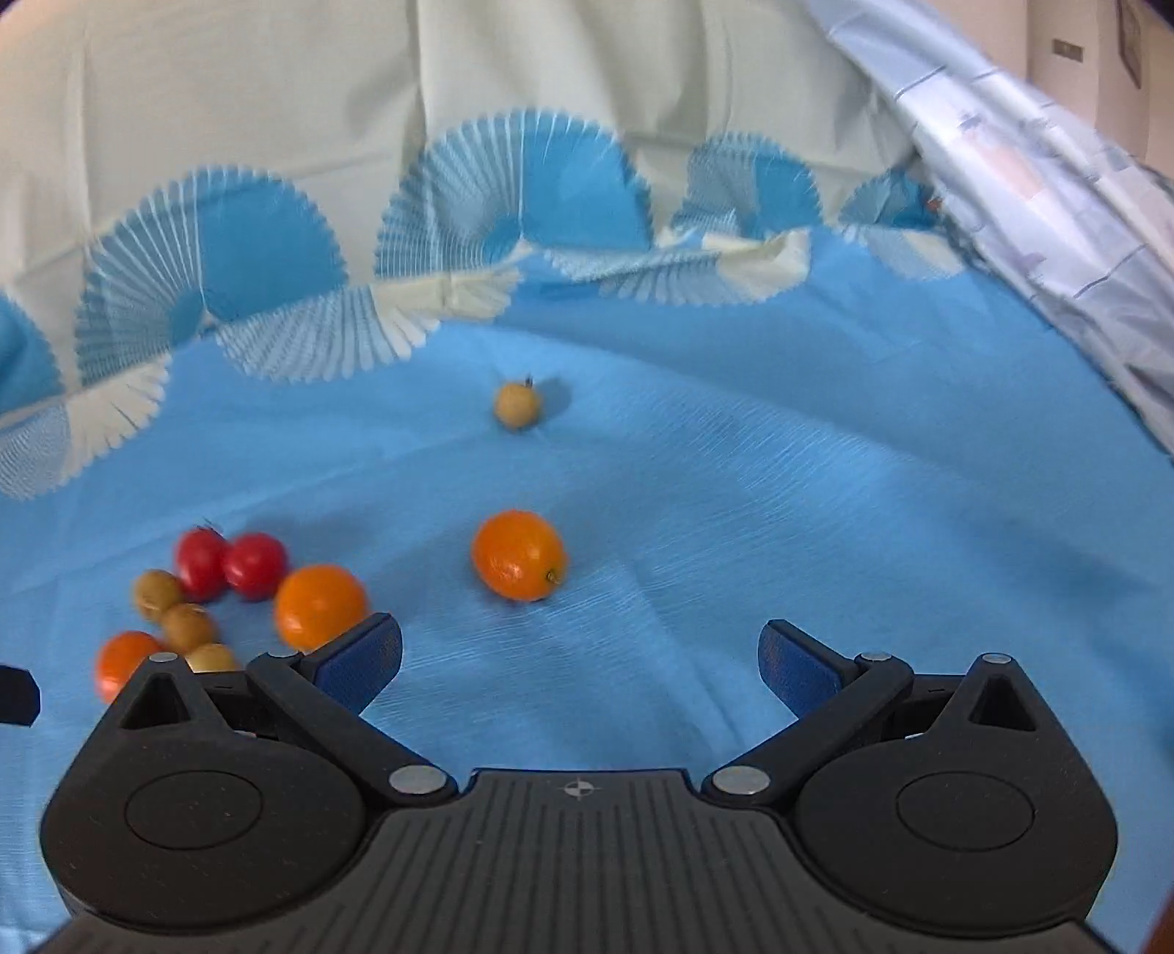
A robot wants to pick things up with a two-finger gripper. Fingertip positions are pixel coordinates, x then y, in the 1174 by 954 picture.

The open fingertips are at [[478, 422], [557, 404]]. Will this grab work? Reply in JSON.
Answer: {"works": true}

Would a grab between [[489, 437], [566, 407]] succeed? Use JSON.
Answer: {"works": false, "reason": "slips"}

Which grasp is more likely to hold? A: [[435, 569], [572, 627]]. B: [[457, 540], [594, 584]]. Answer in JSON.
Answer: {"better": "B", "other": "slips"}

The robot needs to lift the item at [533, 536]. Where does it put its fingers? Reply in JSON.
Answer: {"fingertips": [[430, 559], [618, 570]]}

